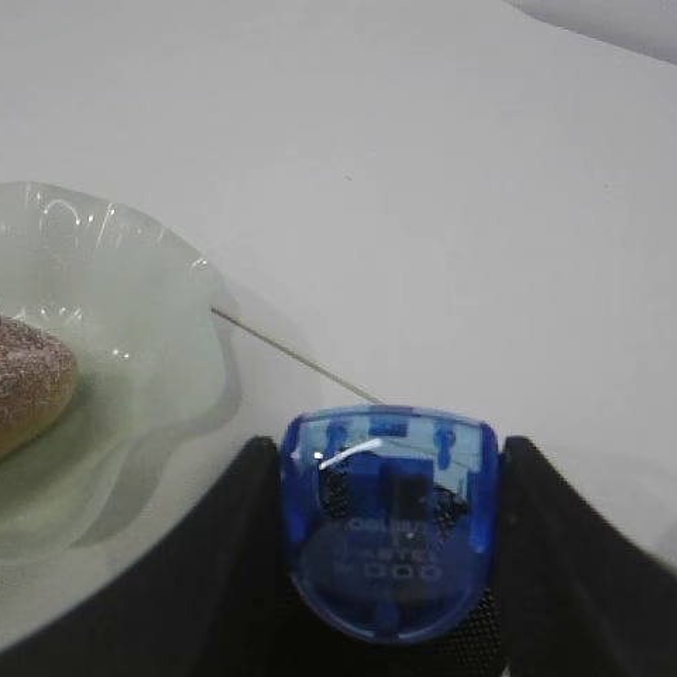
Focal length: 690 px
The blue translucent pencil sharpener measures 3.3 cm across.
